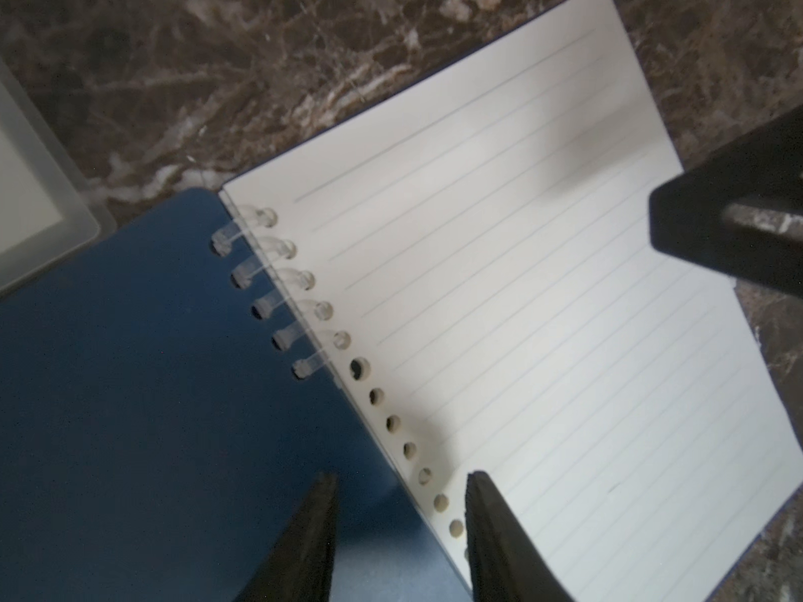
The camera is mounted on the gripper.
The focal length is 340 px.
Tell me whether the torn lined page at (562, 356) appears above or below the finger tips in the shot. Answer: Above.
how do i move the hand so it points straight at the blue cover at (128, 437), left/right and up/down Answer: Left by 2.8 in, up by 0.7 in.
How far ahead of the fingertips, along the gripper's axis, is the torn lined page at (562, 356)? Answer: 1.5 in.
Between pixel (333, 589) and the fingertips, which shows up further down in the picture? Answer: Pixel (333, 589).
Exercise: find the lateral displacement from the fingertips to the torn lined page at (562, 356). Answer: Right by 2.3 in.
